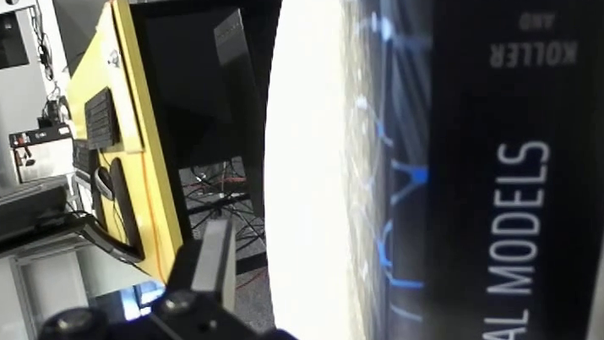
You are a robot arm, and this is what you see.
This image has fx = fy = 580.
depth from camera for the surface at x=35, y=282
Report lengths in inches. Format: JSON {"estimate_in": 137.3}
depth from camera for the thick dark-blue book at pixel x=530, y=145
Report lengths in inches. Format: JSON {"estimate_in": 4.1}
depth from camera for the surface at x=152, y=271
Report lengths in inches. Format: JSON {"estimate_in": 53.9}
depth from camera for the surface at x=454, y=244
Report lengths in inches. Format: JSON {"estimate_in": 4.4}
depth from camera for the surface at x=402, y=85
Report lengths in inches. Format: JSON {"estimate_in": 4.0}
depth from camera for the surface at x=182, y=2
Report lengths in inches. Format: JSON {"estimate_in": 46.6}
